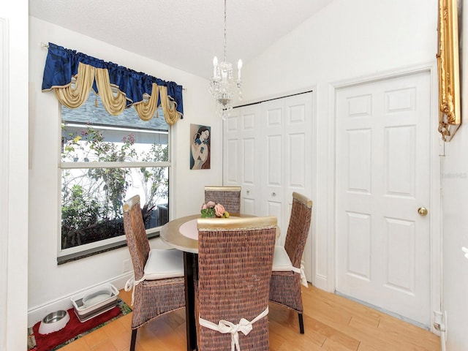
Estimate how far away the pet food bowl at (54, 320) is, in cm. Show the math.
Edges: (38, 327), (69, 317)
Actual size ≈ 25.8 cm
Size in pixels = √((69 - 38)² + (327 - 317)²) = 33 px
Focal length ≈ 230 px
Depth = focal length · actual size / size in pixels = 230 · 25.8 / 33 = 179.8 cm
